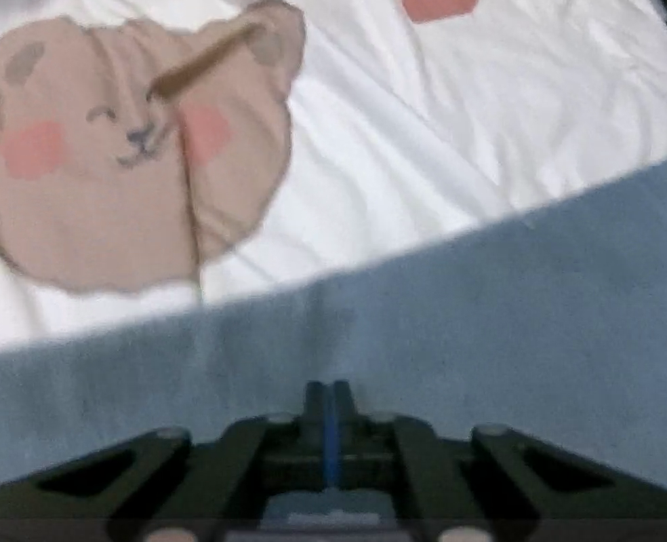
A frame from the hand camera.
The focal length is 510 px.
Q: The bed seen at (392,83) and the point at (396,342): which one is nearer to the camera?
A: The point at (396,342)
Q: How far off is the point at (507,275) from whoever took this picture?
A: About 181 mm
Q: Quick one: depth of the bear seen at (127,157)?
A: About 199 mm
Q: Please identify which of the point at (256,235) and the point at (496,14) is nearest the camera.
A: The point at (256,235)
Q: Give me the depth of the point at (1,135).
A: About 200 mm
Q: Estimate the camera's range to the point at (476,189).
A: About 197 mm
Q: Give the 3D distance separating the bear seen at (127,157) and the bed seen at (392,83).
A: About 128 mm
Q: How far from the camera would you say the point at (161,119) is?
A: About 209 mm
